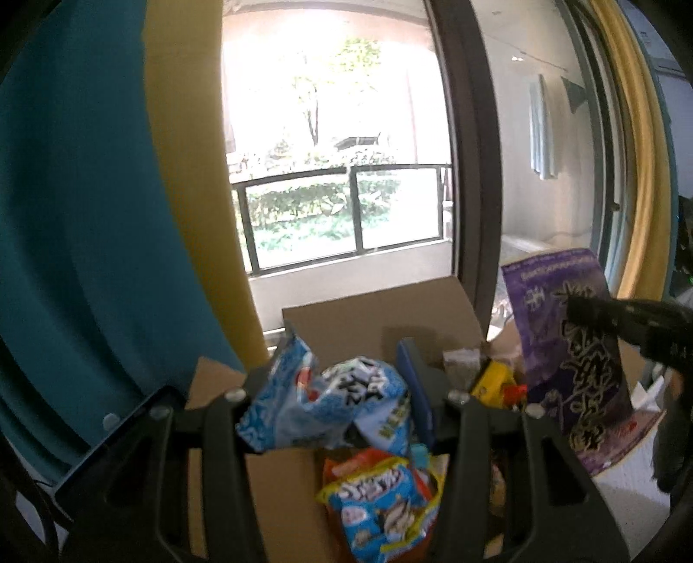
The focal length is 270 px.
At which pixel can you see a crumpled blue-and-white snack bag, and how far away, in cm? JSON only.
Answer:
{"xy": [329, 407], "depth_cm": 8.5}

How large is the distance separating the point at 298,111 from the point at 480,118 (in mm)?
1529

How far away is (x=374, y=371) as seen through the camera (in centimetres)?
10.1

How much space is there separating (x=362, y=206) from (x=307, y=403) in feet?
6.026

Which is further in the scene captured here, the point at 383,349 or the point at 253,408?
the point at 383,349

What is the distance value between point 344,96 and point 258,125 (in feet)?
2.151

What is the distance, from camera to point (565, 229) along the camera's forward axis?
1.217 metres

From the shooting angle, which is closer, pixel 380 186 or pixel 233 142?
pixel 233 142

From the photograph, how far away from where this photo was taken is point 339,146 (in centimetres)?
167.1

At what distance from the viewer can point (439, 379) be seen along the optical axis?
0.300 feet

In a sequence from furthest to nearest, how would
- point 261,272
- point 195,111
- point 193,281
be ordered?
point 261,272 > point 193,281 > point 195,111

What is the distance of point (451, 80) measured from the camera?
1.061ft

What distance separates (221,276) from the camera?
224mm

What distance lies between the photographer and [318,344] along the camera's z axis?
31.3 cm

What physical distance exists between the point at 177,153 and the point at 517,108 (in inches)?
79.31

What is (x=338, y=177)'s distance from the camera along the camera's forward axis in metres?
1.691

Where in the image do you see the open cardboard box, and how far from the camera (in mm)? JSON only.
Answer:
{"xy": [381, 316], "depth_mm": 338}

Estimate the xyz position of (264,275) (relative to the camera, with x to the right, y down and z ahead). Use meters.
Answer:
(-0.506, -0.034, 1.667)

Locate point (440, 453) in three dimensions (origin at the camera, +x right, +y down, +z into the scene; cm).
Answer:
(3.2, 5.7, 7.1)
